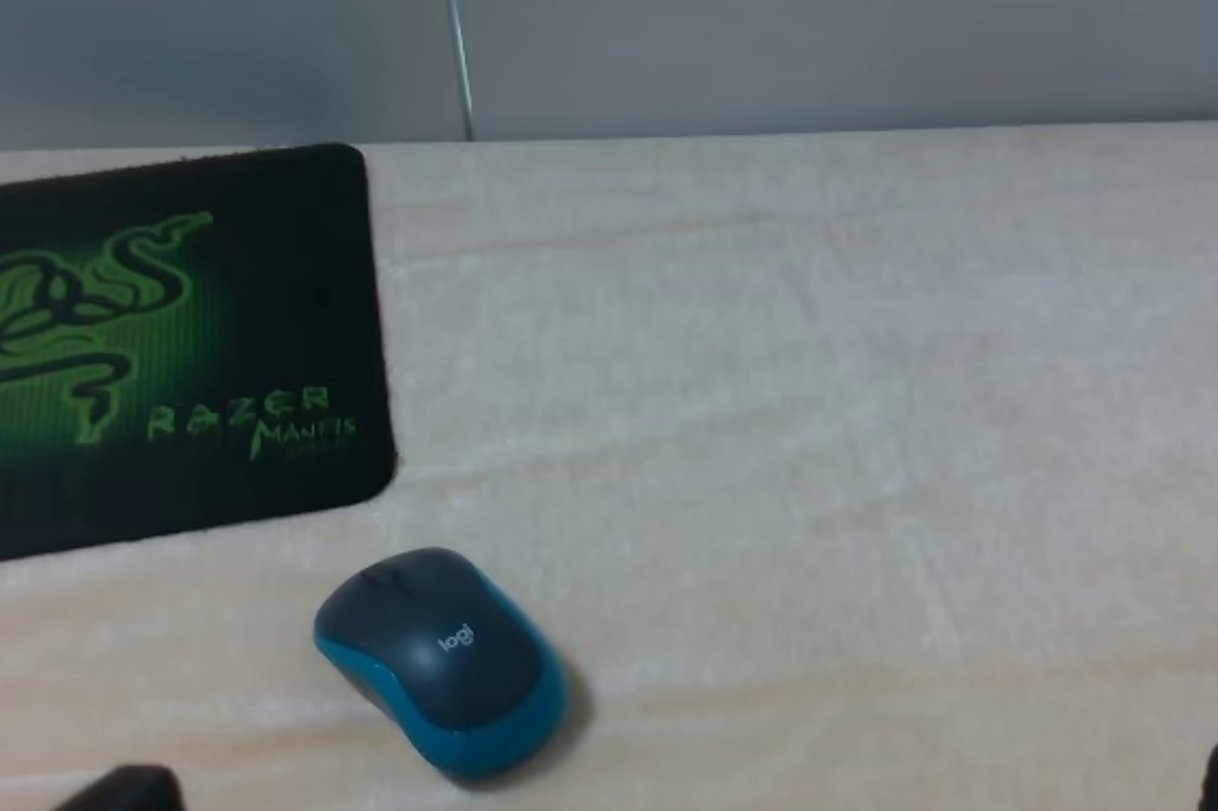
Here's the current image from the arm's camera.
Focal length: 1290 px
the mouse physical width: 0.05 metres
